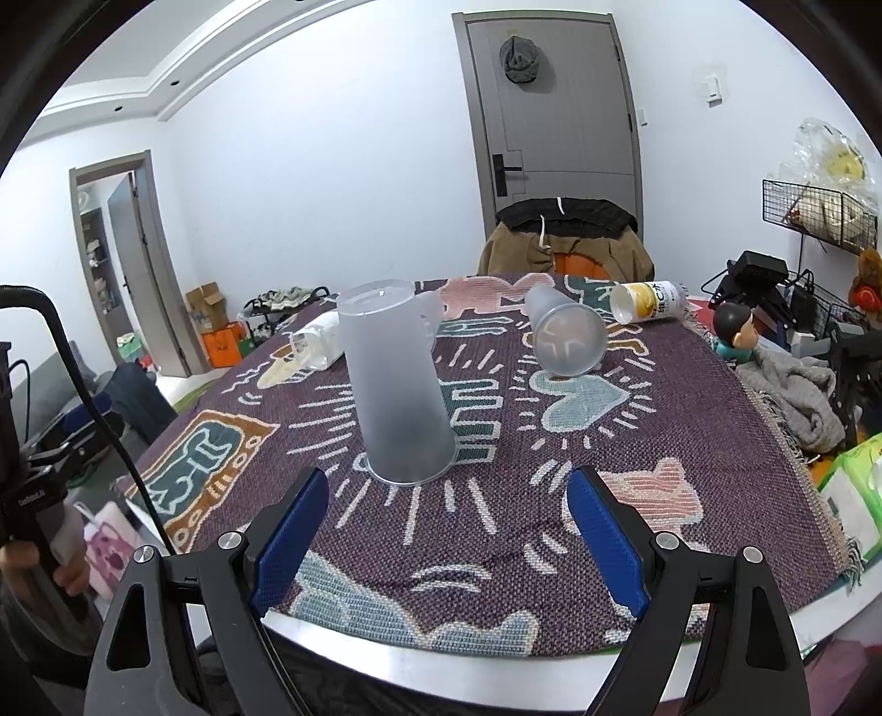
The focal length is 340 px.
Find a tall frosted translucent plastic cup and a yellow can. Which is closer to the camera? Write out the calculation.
Tall frosted translucent plastic cup: pixel (400, 391), depth ≈ 24.0 cm
Yellow can: pixel (651, 300), depth ≈ 43.4 cm
Depths: 24.0 < 43.4
Closer to the camera: tall frosted translucent plastic cup
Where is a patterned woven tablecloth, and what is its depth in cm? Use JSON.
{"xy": [634, 441], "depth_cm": 26.4}
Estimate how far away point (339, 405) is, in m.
0.388
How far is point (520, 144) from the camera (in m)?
1.418
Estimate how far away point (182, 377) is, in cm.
247.5
